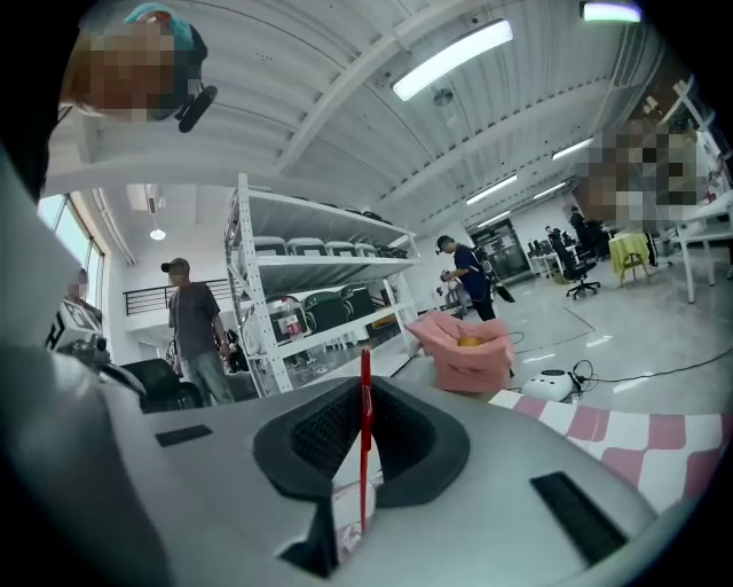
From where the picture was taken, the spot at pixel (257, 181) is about 153 cm away.
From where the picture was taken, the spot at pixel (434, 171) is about 238 cm away.
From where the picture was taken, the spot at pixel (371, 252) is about 166 cm away.
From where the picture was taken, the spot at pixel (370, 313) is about 135 cm away.
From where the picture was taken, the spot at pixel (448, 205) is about 411 cm away.
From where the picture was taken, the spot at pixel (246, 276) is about 87 cm away.
